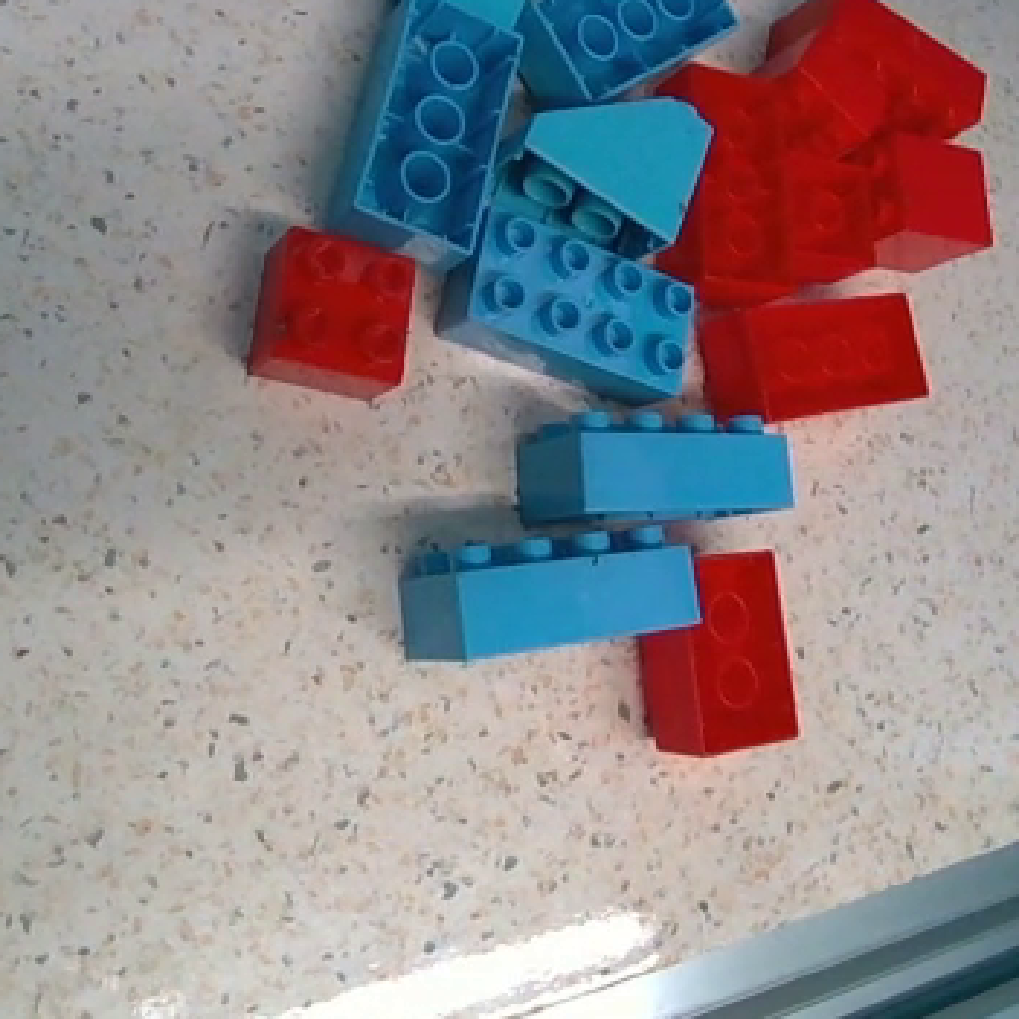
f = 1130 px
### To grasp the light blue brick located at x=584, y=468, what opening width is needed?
Approx. 2.6 cm

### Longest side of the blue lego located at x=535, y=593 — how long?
Approx. 7.0 cm

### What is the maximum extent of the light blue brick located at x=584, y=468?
Approx. 7.0 cm

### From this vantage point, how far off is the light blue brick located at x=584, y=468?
Approx. 26.3 cm

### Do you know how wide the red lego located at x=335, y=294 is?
Approx. 3.4 cm

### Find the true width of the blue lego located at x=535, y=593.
Approx. 2.4 cm

